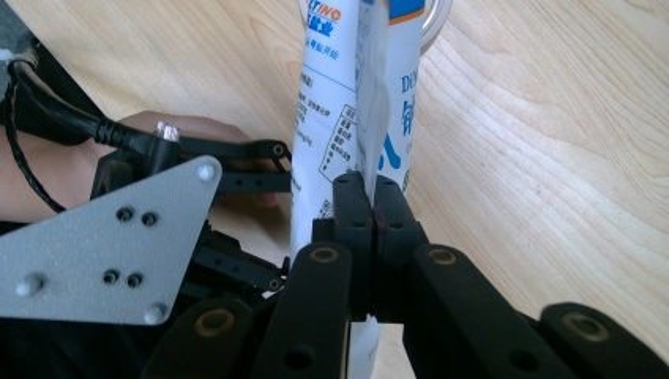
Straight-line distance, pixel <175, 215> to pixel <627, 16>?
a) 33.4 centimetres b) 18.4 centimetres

a) 33.4 centimetres

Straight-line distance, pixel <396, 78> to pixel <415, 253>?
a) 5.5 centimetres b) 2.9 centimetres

a) 5.5 centimetres

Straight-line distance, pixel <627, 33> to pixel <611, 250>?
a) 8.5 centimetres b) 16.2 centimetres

b) 16.2 centimetres

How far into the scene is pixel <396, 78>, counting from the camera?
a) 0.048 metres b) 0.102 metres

b) 0.102 metres

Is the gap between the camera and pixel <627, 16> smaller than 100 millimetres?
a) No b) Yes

a) No

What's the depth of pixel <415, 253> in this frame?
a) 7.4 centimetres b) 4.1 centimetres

a) 7.4 centimetres

